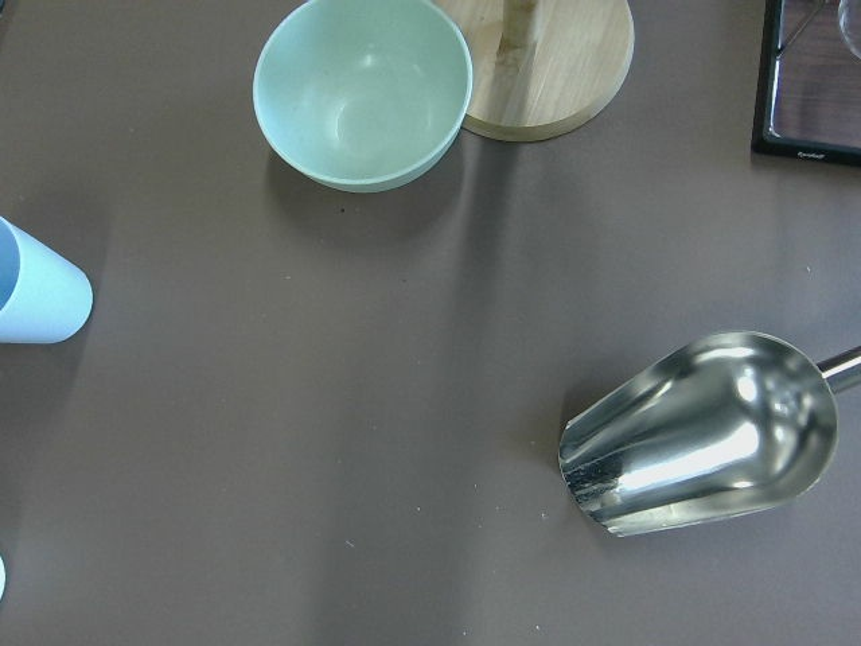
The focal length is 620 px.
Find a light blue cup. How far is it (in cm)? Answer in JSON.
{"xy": [34, 288], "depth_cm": 36.1}
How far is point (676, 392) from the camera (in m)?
0.354
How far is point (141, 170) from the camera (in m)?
0.442
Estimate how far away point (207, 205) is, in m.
0.432
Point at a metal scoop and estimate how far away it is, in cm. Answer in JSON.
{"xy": [700, 434], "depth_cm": 34.9}
